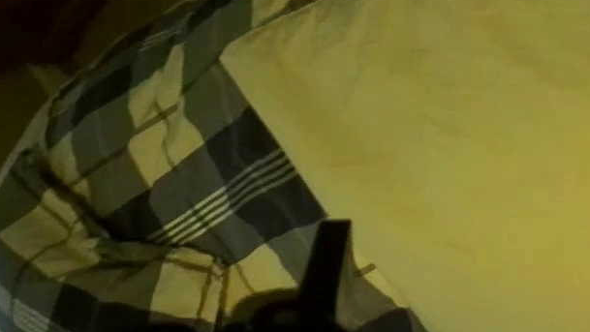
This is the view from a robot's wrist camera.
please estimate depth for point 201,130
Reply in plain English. About 0.938 m.
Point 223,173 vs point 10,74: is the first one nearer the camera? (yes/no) yes
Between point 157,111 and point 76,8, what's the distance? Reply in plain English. ~0.942 m
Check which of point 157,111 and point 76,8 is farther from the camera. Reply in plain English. Point 76,8 is further.
